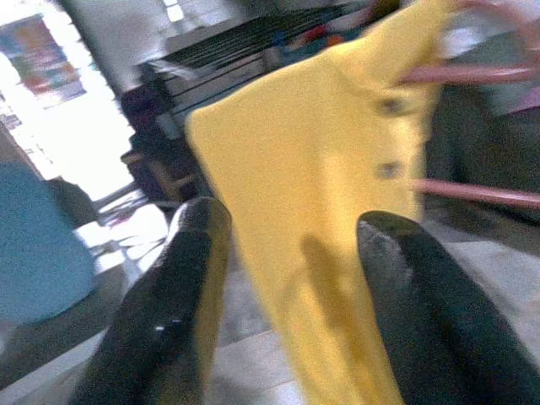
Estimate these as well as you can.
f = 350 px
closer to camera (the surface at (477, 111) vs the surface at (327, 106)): The surface at (327, 106).
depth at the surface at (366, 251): 8.8 cm.
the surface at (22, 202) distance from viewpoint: 89.9 cm.
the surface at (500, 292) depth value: 92.6 cm.
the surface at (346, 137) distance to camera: 22.8 cm.
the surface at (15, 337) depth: 89.7 cm.
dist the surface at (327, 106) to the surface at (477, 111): 97.7 cm.
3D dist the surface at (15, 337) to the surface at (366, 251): 112.3 cm.
